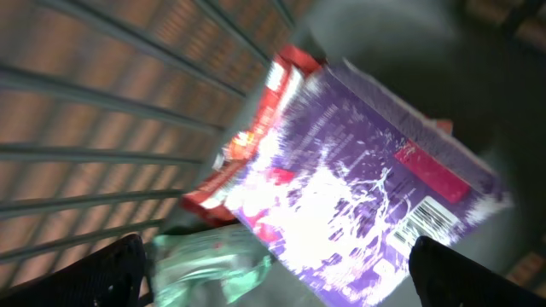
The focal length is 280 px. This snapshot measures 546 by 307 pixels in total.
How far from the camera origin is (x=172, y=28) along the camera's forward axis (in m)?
0.146

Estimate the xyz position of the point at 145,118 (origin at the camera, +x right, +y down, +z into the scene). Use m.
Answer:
(-0.080, -0.022, 0.170)

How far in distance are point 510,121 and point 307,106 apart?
0.147 m

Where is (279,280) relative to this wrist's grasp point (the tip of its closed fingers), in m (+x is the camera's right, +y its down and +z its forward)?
(0.005, 0.080, 0.151)

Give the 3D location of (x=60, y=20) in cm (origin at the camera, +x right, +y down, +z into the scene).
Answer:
(-8.3, -5.2, 10.6)

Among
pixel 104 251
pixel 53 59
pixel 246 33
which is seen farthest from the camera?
pixel 246 33

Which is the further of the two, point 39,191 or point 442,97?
point 442,97

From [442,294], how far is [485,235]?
0.155m

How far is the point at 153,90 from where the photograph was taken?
161 mm

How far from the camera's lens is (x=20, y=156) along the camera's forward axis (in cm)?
12.7

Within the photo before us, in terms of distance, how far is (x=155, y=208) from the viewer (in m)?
0.241

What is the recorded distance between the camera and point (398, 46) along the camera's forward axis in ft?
0.706

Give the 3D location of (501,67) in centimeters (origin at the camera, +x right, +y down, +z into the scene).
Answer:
(15.9, -6.1, 19.3)

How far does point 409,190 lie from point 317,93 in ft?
0.248

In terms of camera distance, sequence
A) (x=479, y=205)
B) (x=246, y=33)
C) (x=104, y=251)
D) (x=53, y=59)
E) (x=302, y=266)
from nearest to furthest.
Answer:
(x=104, y=251) → (x=53, y=59) → (x=479, y=205) → (x=302, y=266) → (x=246, y=33)

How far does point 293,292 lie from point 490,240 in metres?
0.156

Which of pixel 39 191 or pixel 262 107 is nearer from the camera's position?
pixel 39 191

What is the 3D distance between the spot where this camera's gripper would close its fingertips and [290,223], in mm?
80

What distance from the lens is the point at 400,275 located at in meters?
0.148

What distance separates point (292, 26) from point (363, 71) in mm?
68

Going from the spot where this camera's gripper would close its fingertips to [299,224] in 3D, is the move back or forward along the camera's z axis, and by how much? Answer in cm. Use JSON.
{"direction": "forward", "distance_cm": 7.6}

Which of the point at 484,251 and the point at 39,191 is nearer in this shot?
the point at 39,191

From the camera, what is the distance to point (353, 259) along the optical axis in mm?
158

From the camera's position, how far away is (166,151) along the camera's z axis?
0.669ft

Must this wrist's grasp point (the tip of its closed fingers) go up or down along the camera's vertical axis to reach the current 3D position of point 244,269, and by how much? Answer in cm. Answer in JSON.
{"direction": "down", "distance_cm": 5.6}

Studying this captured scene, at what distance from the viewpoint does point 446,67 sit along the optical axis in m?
0.205

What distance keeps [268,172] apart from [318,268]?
0.216 feet
